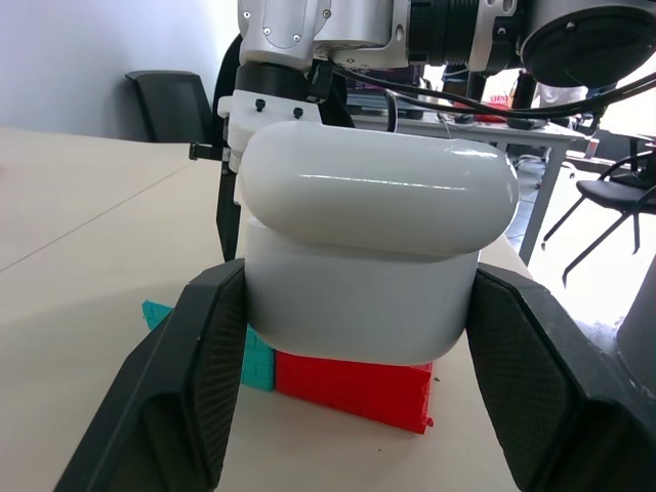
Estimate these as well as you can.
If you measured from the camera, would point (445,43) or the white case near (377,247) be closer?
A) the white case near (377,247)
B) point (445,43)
A
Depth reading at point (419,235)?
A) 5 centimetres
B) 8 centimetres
B
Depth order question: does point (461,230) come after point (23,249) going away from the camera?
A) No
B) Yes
A
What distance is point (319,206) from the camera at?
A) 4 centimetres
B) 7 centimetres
B
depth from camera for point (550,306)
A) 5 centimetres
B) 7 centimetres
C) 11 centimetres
B
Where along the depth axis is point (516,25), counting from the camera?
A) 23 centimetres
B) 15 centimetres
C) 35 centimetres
A
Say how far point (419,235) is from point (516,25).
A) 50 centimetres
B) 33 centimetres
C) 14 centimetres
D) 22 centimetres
D
